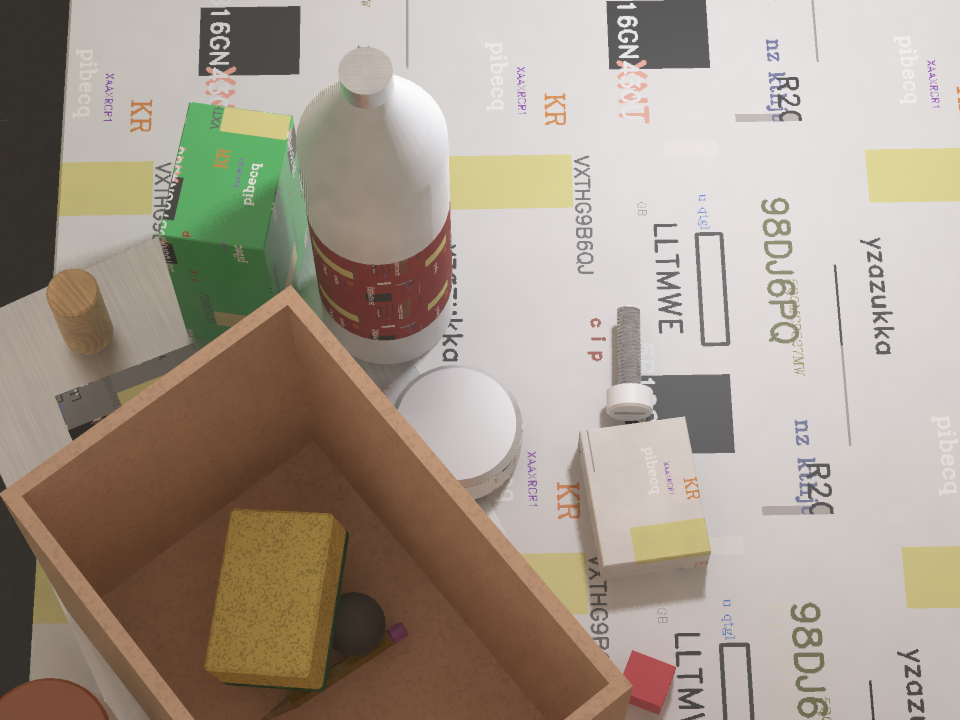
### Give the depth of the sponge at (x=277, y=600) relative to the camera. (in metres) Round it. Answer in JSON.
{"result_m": 1.4}

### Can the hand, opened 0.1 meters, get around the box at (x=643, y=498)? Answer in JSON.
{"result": true}

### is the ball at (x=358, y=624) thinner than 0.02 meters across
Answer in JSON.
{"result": false}

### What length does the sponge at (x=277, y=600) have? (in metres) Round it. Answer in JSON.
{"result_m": 0.1}

